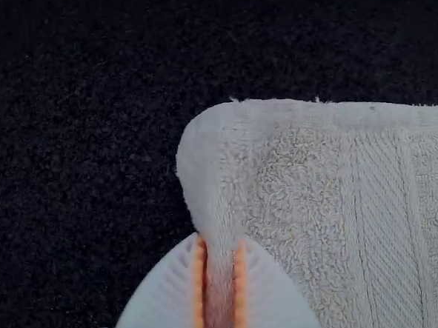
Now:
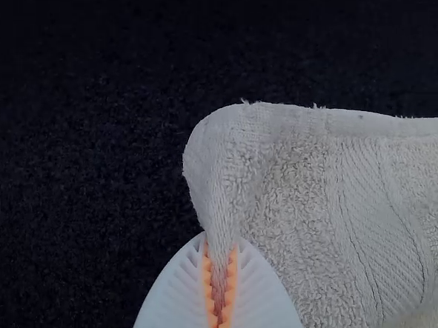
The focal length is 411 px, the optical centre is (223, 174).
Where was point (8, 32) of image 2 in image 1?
out of view
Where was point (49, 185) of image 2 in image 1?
[6, 253]
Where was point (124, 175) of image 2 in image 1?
[110, 250]
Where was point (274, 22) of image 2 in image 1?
[336, 13]
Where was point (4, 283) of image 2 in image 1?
out of view
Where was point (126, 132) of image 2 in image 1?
[113, 179]
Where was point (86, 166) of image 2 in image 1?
[54, 230]
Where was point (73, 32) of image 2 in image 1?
[46, 17]
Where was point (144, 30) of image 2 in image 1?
[146, 15]
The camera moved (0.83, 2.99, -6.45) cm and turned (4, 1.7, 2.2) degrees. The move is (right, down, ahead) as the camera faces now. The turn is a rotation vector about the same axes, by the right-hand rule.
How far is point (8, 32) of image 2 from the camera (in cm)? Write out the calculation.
Same point in image 1: out of view, so can't triangulate
Depth: about 19.8 cm
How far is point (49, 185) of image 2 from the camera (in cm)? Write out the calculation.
Same point in image 1: (6, 253)
Lens distortion: too large to triangulate
Depth: about 16.9 cm
